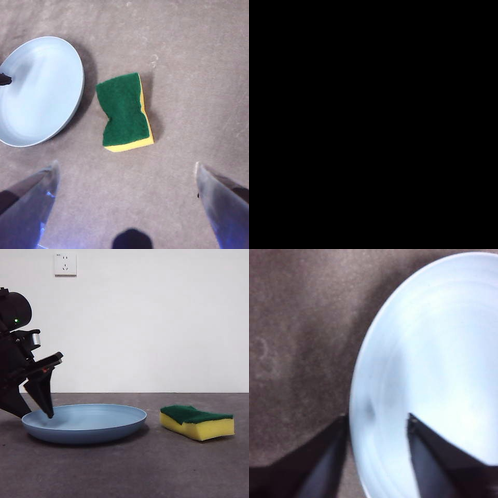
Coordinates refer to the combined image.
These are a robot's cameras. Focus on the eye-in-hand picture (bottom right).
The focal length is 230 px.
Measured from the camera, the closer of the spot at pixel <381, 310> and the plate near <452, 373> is the spot at pixel <381, 310>.
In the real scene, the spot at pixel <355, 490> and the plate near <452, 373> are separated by 4.0 inches, point to point.
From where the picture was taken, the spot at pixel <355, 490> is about 5.8 inches away.
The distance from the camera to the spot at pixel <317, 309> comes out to 5.7 inches.
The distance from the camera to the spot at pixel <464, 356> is 6.9 inches.
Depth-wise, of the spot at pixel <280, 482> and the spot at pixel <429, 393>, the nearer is the spot at pixel <280, 482>.
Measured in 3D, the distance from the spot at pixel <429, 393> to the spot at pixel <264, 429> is 4.2 inches.
